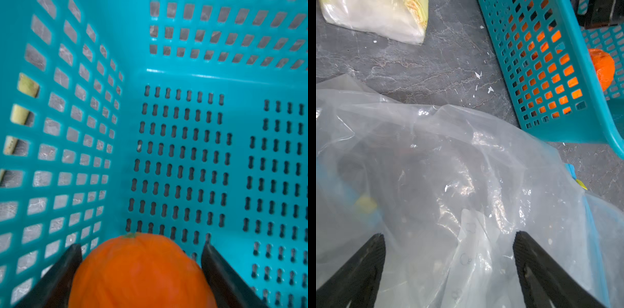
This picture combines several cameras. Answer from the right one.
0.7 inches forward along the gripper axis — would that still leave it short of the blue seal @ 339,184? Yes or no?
Yes.

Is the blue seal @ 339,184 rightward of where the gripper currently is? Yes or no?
No.

